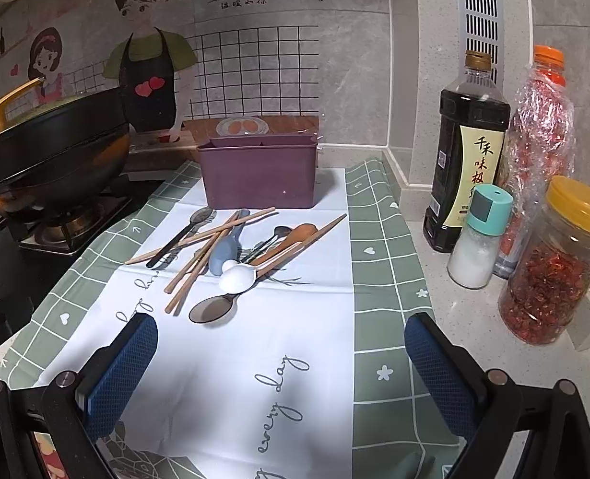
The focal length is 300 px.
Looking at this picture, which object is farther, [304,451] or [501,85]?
[501,85]

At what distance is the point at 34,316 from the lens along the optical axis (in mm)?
250

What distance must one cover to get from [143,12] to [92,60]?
19.9 centimetres

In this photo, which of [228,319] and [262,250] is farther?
[262,250]

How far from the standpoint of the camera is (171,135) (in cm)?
63.2

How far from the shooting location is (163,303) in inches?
11.91

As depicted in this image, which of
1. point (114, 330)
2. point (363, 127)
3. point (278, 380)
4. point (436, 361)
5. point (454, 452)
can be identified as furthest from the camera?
point (363, 127)

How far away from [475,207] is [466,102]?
119 mm

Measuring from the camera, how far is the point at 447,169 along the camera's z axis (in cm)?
32.5

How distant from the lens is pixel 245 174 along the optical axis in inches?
17.80

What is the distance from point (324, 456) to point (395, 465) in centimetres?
5.3

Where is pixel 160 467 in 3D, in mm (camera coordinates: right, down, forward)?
(-96, 171, 153)

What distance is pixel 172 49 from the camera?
51.2cm

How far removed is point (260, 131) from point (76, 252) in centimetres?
44.2

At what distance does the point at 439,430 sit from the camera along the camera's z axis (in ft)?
0.56

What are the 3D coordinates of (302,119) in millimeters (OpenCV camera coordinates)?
(17, -252, 585)

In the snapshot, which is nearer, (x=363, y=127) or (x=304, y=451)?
(x=304, y=451)

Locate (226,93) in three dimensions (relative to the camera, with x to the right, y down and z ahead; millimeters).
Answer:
(-144, -313, 566)

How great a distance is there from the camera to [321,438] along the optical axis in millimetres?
183

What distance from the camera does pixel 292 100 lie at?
56.3 cm

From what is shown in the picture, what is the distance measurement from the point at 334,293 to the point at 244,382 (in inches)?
5.32

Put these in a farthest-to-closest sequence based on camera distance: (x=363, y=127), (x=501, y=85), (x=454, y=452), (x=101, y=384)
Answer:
(x=363, y=127) > (x=501, y=85) > (x=454, y=452) > (x=101, y=384)

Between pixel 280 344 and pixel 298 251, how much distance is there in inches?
5.94
